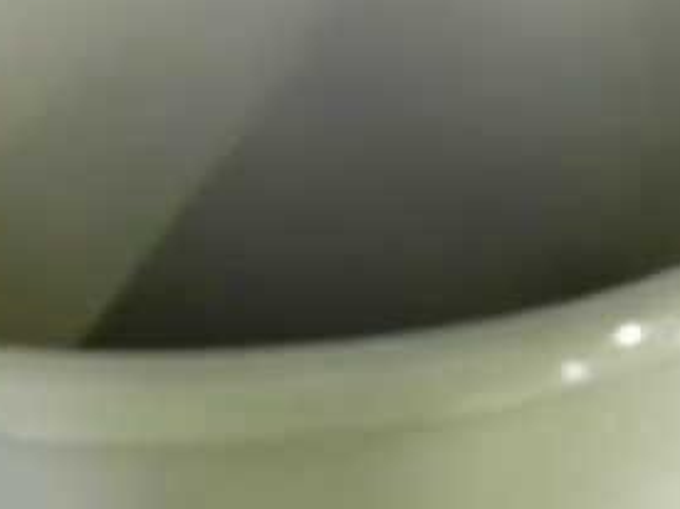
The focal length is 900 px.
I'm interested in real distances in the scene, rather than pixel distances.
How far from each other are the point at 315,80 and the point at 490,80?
22 millimetres

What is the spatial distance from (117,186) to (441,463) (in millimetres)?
80

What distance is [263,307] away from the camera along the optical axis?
0.123 metres

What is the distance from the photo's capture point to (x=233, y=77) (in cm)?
11.2

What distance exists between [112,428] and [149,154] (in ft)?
0.257

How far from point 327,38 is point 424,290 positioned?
35mm

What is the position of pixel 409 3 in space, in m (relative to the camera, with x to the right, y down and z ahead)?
(0.008, -0.030, 0.106)

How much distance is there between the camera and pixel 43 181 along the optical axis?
0.107 meters

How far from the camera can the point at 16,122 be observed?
0.103 meters

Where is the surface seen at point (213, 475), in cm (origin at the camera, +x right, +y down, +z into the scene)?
(-0.6, 1.0, 4.1)

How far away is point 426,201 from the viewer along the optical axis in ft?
0.372

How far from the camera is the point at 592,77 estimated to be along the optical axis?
0.312 ft

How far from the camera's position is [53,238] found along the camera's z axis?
11.0 cm

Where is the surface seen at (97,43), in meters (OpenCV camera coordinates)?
(-0.029, -0.027, 0.106)

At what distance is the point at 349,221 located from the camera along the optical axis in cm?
11.8

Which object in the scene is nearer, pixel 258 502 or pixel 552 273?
pixel 258 502

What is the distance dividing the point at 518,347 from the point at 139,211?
82 millimetres

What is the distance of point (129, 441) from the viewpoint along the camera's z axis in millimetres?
39

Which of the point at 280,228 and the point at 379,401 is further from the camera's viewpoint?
the point at 280,228
